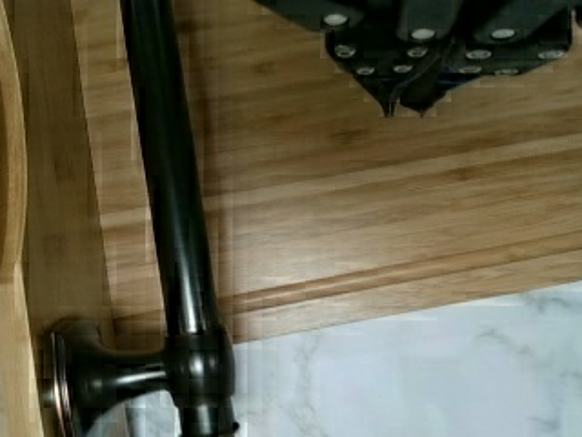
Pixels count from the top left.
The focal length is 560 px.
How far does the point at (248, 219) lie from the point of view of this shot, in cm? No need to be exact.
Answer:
29
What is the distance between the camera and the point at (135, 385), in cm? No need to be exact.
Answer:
22
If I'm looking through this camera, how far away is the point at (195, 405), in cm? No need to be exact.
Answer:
22
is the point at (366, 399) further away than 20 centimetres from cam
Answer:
Yes.
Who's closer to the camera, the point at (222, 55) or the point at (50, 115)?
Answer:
point at (50, 115)
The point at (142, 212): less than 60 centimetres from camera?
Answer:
Yes.
